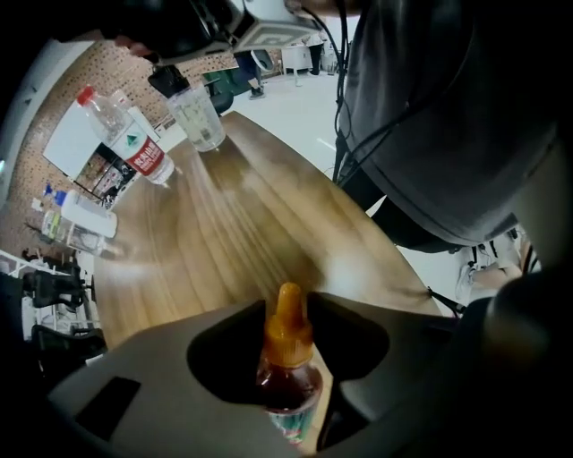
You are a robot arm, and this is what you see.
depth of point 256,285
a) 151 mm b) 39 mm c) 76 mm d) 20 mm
a)
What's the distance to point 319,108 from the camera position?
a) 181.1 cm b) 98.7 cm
a)
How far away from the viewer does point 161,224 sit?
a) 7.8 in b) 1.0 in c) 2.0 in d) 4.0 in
a)
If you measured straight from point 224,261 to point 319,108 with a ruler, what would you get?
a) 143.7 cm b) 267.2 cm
b)
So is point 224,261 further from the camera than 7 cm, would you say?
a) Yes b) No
a)
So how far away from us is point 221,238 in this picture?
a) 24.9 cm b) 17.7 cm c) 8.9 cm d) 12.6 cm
b)
